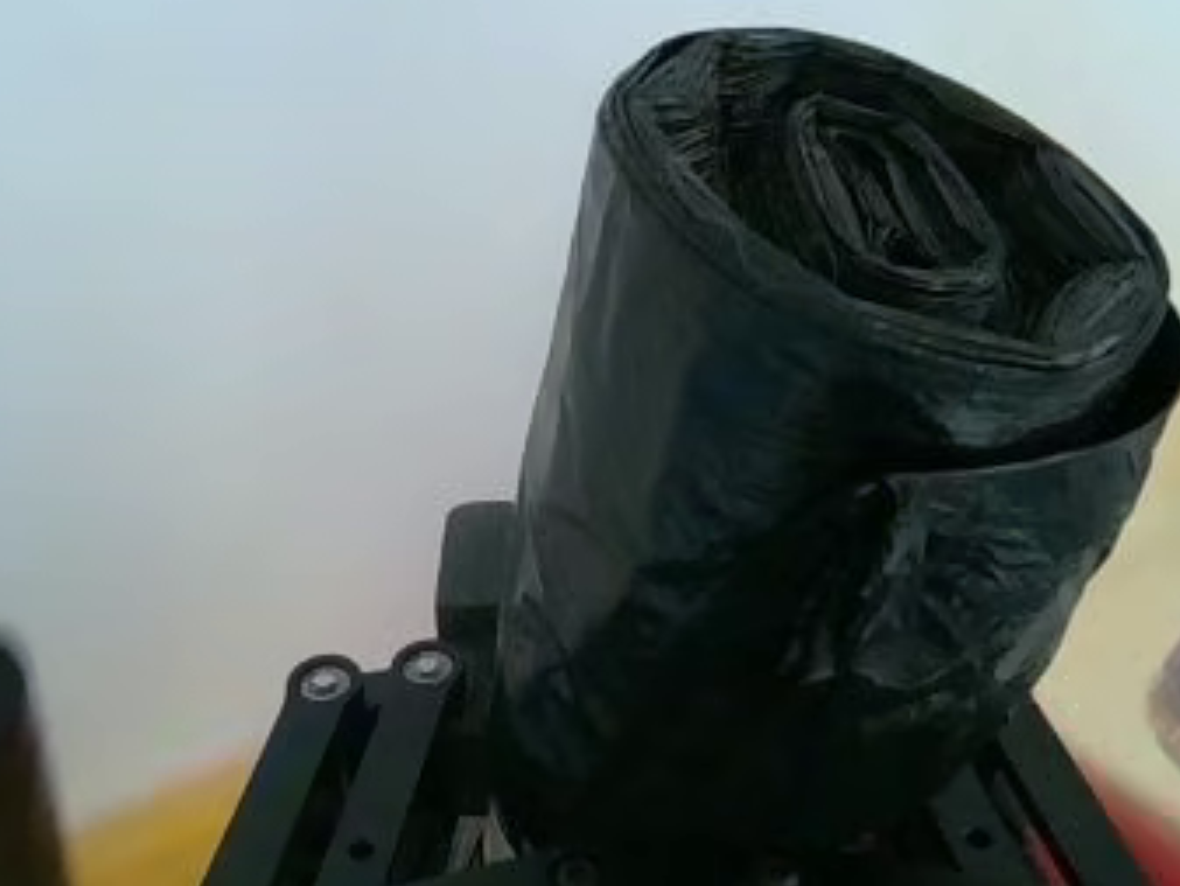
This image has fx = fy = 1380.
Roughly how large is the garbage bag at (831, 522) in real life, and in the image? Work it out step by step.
Physical size ~ 7.0 cm
Edge pixels: (760, 844), (930, 75)
Apparent size = sqrt((930 - 760)**2 + (844 - 75)**2) = 788 px
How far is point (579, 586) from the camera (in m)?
0.118
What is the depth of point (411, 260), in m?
0.369
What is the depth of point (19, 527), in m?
0.320
